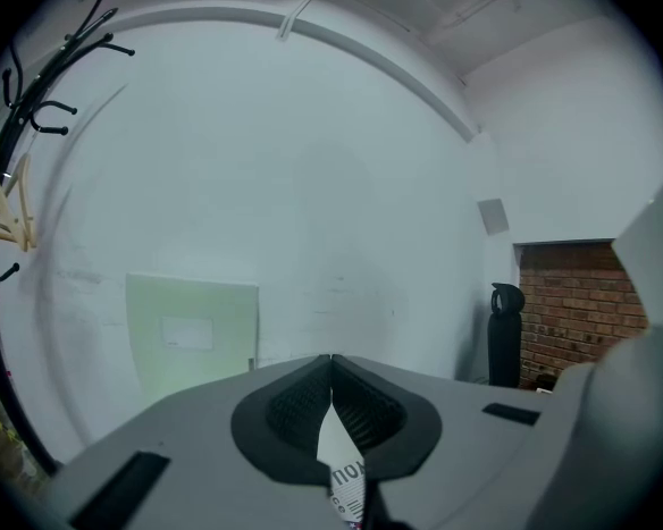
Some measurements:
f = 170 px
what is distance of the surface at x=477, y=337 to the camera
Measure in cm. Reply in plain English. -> From the viewpoint of this photo, the surface at x=477, y=337 is 84.4 cm away.
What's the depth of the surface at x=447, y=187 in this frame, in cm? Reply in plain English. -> Looking through the camera, the surface at x=447, y=187 is about 69.5 cm away.
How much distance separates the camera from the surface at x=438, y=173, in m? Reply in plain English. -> Measured from the camera, the surface at x=438, y=173 is 0.669 m away.
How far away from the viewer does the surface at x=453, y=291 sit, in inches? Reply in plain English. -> Seen from the camera, the surface at x=453, y=291 lies at a depth of 26.9 in.
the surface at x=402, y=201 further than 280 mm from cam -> yes
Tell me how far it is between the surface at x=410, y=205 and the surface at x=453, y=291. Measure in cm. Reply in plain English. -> The direct distance between the surface at x=410, y=205 and the surface at x=453, y=291 works out to 44.3 cm.
